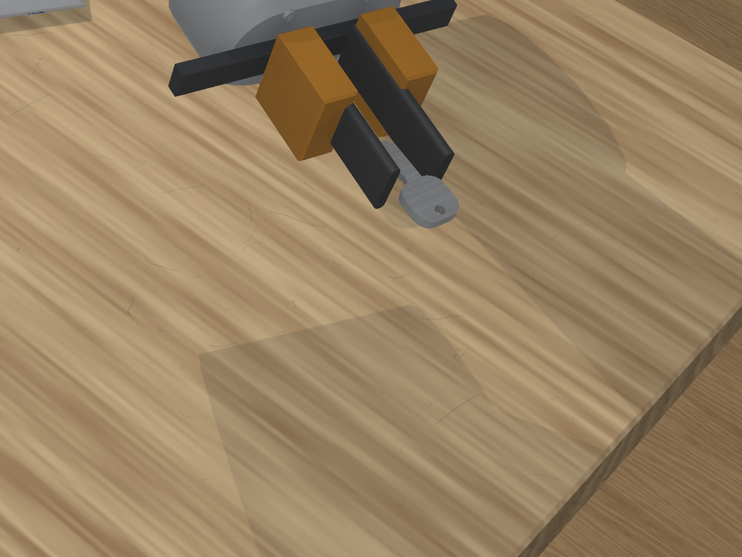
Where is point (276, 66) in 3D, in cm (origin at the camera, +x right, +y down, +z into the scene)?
(-3.3, -7.5, 59.5)

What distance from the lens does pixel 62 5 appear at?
0.86 meters

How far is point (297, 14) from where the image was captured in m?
0.60

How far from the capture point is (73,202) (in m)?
0.79

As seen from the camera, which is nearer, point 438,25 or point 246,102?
point 438,25

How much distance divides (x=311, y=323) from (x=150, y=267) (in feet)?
0.26

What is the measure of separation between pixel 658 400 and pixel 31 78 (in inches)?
13.68

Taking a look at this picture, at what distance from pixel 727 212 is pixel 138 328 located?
0.28 meters

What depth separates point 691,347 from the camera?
0.74 m

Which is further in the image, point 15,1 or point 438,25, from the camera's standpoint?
point 15,1

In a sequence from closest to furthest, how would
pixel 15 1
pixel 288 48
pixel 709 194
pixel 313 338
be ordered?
pixel 288 48, pixel 313 338, pixel 709 194, pixel 15 1

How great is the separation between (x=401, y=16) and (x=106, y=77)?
0.25 m

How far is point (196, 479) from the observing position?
2.308 feet

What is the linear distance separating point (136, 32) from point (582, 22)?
22.8 centimetres

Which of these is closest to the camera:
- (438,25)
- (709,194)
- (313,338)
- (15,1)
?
(438,25)

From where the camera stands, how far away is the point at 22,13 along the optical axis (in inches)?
33.97

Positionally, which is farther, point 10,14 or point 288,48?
point 10,14

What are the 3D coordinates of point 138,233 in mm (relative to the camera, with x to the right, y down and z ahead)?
(-108, -21, 780)

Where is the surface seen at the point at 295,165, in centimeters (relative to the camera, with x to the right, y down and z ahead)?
(-3.6, -5.4, 80.5)

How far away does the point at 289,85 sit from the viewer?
0.59 meters

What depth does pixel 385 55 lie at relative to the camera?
60.1cm

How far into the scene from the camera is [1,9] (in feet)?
2.82

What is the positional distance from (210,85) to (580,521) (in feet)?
3.70
